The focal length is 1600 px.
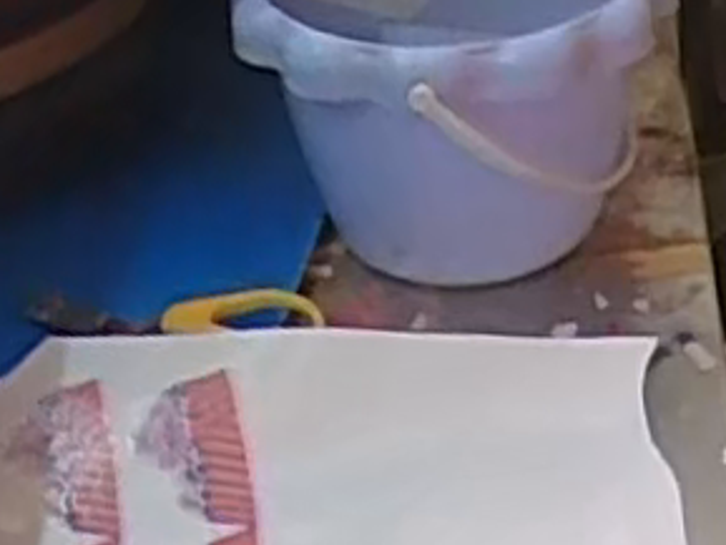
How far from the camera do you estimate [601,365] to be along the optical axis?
55.3 cm

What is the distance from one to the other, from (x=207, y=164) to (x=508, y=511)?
0.212 metres

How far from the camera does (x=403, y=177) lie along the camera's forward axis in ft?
1.841

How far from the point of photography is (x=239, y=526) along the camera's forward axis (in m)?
0.513

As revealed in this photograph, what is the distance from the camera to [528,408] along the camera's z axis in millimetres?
539

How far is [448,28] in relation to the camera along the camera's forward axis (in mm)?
630

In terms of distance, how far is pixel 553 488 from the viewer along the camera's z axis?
51.5cm

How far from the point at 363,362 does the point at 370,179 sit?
6.9 cm

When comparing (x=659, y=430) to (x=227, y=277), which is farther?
(x=227, y=277)

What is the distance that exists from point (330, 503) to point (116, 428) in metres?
0.080

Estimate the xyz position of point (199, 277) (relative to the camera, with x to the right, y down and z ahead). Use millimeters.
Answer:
(-65, 2, 646)

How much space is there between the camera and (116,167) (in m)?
0.643

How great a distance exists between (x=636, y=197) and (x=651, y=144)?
44mm

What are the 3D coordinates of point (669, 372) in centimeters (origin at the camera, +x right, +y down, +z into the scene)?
(10.8, 3.5, 55.5)

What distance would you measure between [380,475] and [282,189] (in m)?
0.169

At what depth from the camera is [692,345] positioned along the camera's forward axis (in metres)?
0.570

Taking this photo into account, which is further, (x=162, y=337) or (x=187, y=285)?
(x=187, y=285)

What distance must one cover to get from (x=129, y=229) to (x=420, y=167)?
151 mm

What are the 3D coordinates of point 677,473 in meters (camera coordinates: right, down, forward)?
(0.103, 0.066, 0.516)

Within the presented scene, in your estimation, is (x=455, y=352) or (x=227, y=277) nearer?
(x=455, y=352)

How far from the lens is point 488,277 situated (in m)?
0.605
